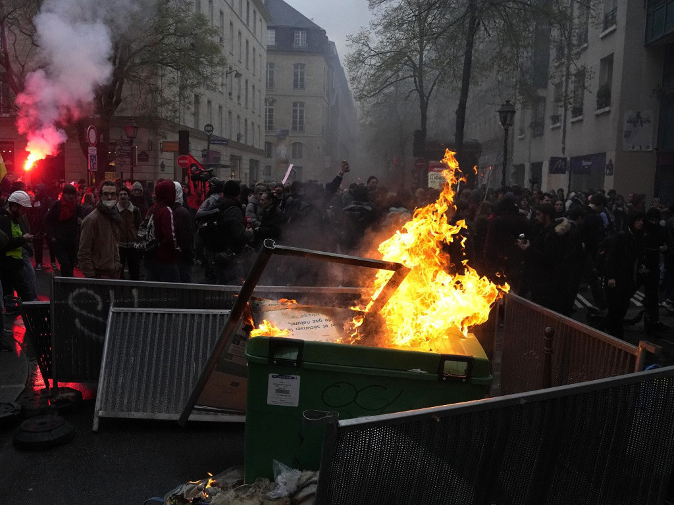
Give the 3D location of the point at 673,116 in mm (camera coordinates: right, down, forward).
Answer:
(10959, -4454, 20001)

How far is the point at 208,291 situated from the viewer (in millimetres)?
5561

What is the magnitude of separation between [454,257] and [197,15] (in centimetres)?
2181

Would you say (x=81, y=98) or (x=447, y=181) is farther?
(x=81, y=98)

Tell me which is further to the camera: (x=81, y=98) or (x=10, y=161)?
(x=10, y=161)

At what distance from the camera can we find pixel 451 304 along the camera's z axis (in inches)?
166

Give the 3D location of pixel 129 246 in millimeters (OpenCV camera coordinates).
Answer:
(-3003, -90, 8964)

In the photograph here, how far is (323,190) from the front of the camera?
9.06 meters

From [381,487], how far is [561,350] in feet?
8.77

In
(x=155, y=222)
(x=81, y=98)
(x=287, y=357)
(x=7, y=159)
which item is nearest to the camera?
(x=287, y=357)

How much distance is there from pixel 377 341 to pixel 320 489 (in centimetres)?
157

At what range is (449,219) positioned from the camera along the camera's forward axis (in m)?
9.47

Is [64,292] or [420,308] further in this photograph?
[64,292]

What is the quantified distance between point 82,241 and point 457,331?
4.87 m

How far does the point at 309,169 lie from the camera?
2678 inches

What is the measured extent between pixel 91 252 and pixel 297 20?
6847 centimetres

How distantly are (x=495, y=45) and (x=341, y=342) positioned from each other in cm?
2222

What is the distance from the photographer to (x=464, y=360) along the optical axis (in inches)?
135

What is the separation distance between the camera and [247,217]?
31.1ft

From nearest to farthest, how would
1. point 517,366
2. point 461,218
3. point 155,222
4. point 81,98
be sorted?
1. point 517,366
2. point 155,222
3. point 461,218
4. point 81,98

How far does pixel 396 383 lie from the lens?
3448mm

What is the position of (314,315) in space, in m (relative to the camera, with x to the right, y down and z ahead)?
(-0.15, 0.41, 3.99)

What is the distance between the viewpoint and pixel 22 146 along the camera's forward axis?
32267 mm
